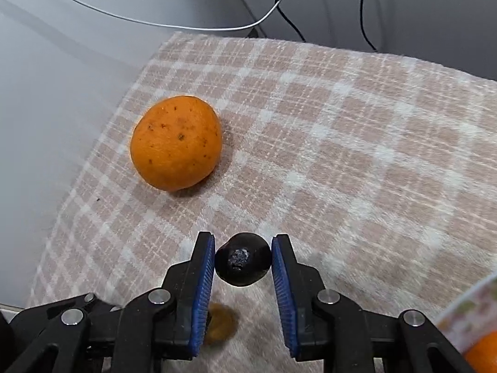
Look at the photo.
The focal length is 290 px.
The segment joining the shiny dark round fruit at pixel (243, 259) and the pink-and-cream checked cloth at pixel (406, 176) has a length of 11 centimetres.
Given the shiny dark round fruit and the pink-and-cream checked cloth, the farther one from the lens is the pink-and-cream checked cloth.
